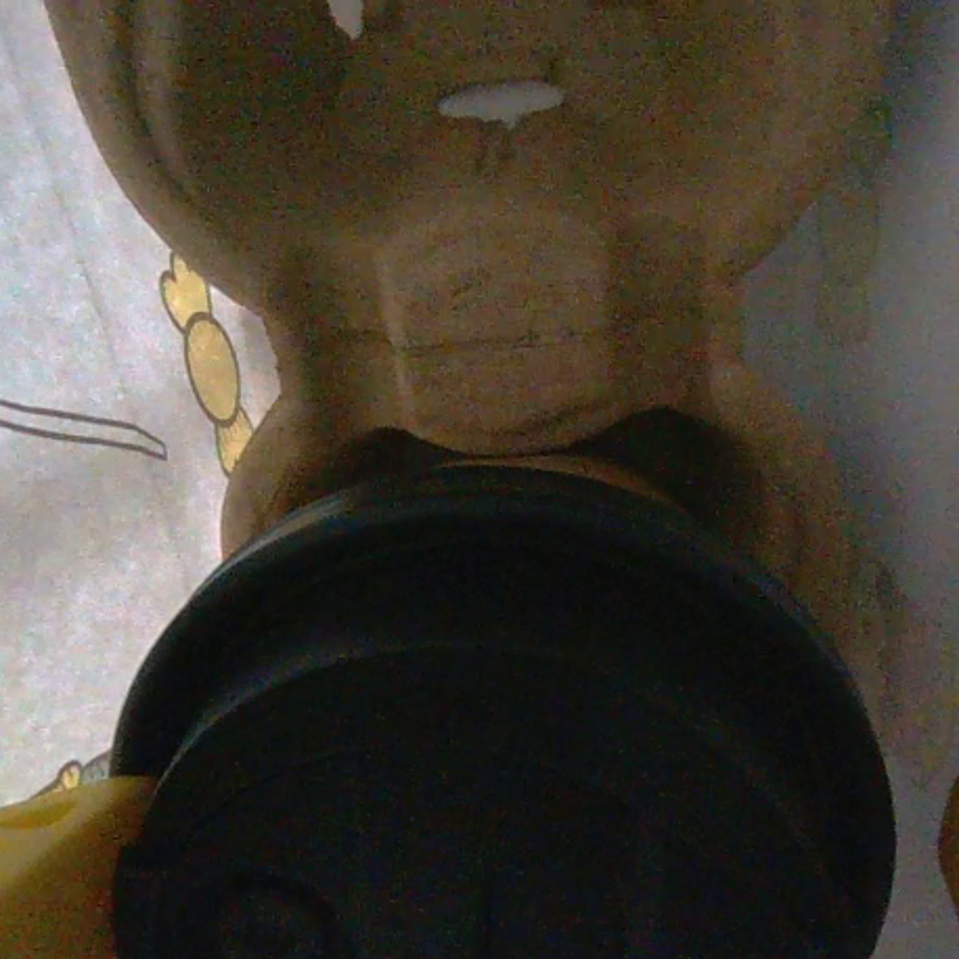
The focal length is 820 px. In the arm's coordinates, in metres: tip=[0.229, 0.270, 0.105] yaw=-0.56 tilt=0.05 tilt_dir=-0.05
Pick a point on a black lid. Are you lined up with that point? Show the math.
Black lid: at (486, 733)
Spot straight below the gripper: (555, 815)
Offset right in the picture: about -0.006 m
Offset up in the picture: about 0.021 m
Picture right, in the arm's axes = (cos(yaw), sin(yaw)) = (cos(-0.56), sin(-0.56)) = (0.847, -0.531)
Picture up, in the arm's axes = (-sin(yaw), cos(yaw)) = (0.531, 0.847)
Move = offset right * picture right + offset up * picture up = -0.006 * (0.847, -0.531) + 0.021 * (0.531, 0.847) = (0.006, 0.021) m
Target = tip + move = (0.229, 0.270) + (0.006, 0.021) = (0.235, 0.291) m
Distance to move = sqrt(0.006^2 + 0.021^2) = 0.022 m
Lined up (within 0.02 m)? 0.022 >= 0.02, so no
